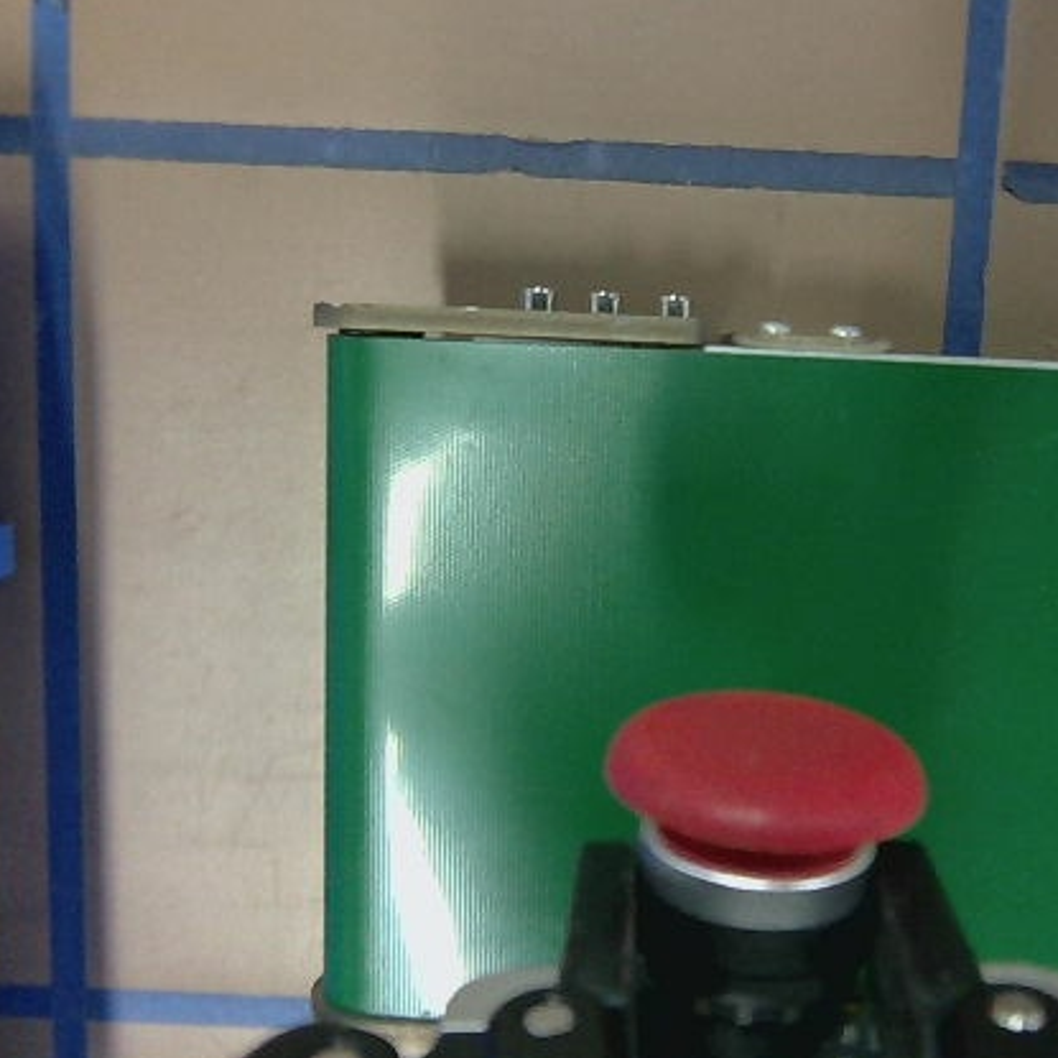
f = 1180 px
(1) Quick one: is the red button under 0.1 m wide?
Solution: Yes.
